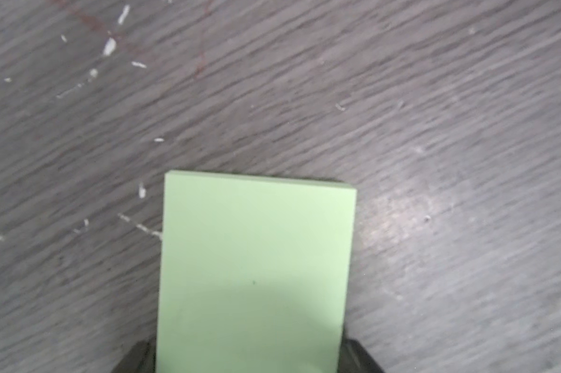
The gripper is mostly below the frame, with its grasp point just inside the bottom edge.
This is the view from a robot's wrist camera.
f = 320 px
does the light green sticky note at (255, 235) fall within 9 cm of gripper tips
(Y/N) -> Y
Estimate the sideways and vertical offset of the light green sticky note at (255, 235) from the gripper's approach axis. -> right: 0.4 cm / up: 3.8 cm
